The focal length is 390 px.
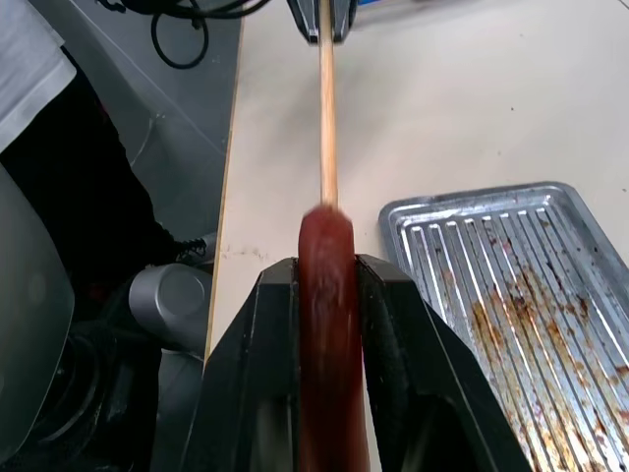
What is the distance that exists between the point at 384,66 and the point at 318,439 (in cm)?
38.6

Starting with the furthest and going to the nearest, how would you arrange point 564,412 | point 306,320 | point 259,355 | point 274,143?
point 274,143, point 564,412, point 306,320, point 259,355

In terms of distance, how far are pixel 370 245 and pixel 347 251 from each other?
191 mm

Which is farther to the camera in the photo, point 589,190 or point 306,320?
point 589,190

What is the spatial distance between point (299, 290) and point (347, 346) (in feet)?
0.054

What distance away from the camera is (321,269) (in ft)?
0.289

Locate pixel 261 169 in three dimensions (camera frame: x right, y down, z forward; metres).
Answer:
(-0.041, -0.059, 0.349)

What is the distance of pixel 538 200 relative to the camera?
0.869 ft

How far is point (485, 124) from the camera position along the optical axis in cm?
32.0

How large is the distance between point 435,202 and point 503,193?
4.6cm

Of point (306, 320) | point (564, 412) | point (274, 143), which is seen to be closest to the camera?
point (306, 320)

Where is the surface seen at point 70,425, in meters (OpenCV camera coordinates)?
(-0.195, 0.155, 0.315)

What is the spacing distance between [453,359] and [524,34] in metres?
0.424

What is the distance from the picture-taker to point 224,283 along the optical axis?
29.0 cm

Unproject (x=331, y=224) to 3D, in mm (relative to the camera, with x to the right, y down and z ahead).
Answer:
(6, -3, 93)

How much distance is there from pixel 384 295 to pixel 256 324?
0.081ft

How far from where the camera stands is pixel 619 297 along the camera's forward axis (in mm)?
221

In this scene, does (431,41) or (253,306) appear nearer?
(253,306)

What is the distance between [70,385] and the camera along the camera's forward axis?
31.9 centimetres

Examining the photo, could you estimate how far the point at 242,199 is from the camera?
1.095ft

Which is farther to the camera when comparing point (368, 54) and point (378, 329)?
point (368, 54)

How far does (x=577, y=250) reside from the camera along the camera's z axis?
241 mm

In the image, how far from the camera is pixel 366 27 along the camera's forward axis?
43.5 centimetres
